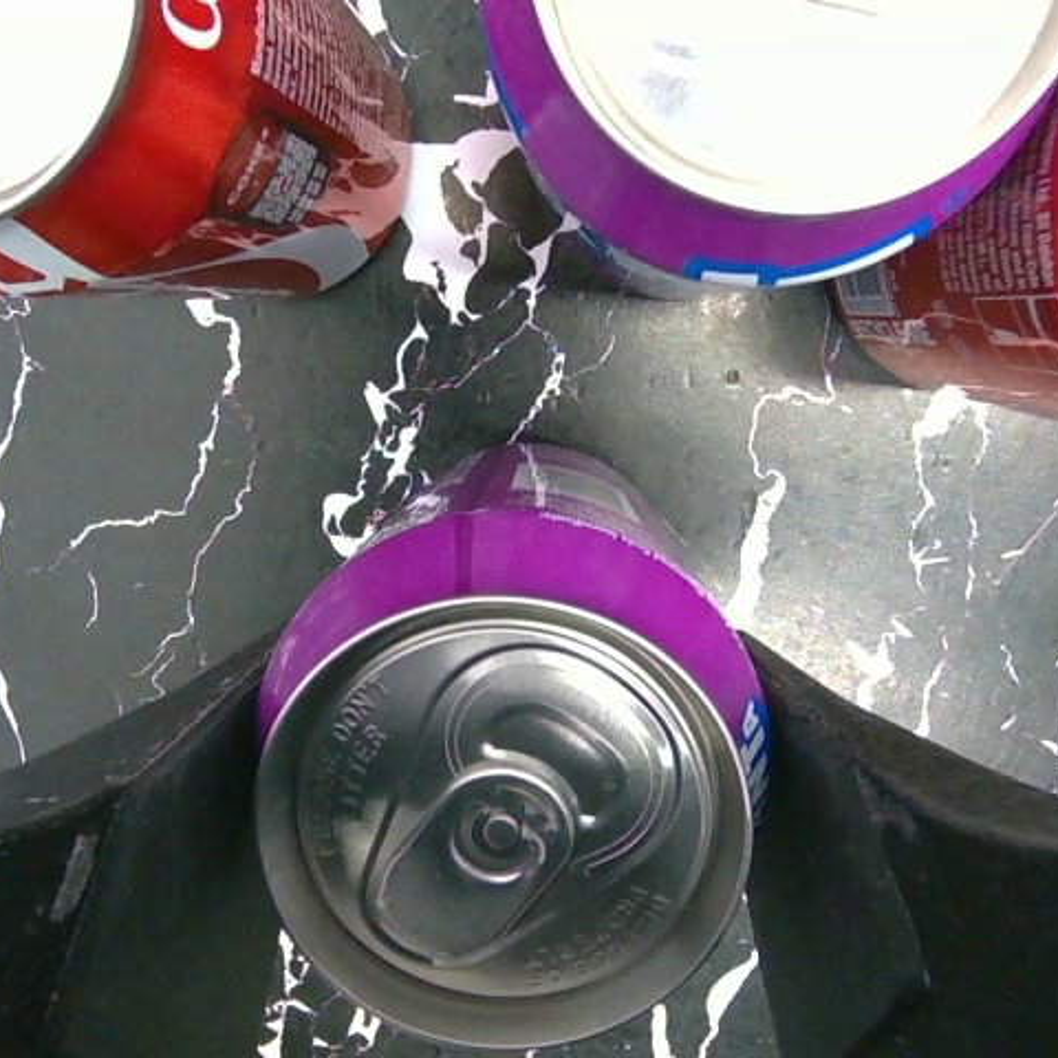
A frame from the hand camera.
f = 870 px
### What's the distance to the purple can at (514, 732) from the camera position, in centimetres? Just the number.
9

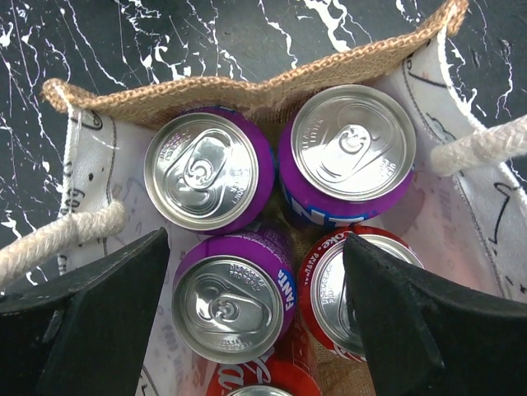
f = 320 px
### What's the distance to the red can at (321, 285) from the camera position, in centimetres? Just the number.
15

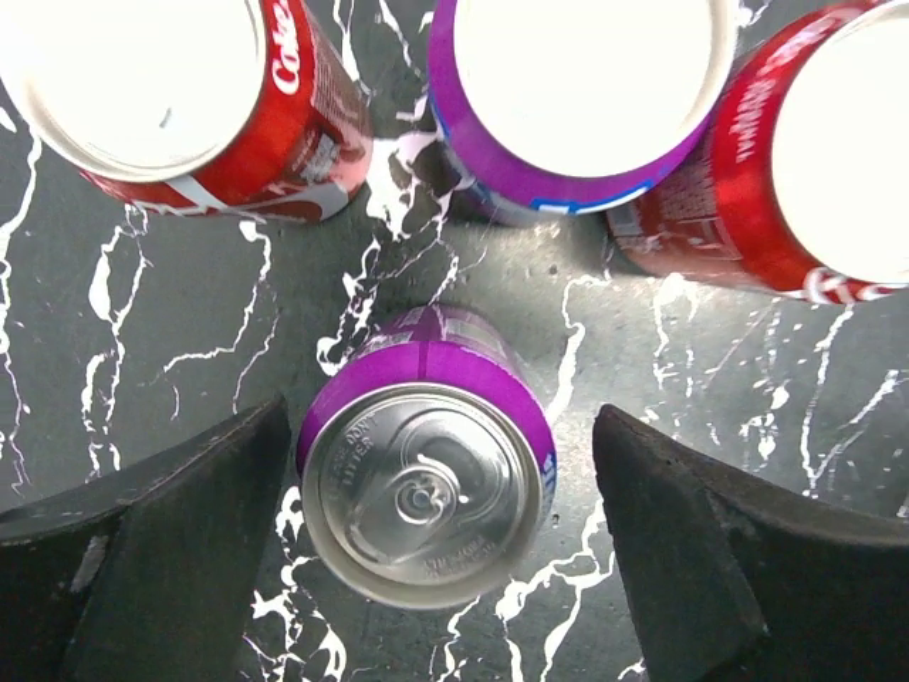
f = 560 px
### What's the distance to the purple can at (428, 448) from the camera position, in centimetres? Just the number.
12

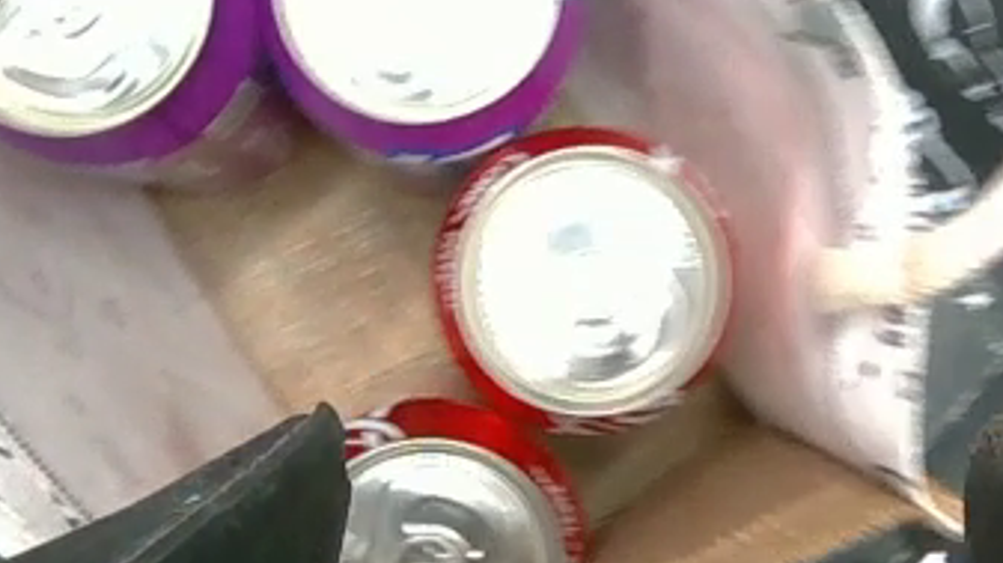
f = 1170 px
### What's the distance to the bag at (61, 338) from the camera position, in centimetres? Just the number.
25

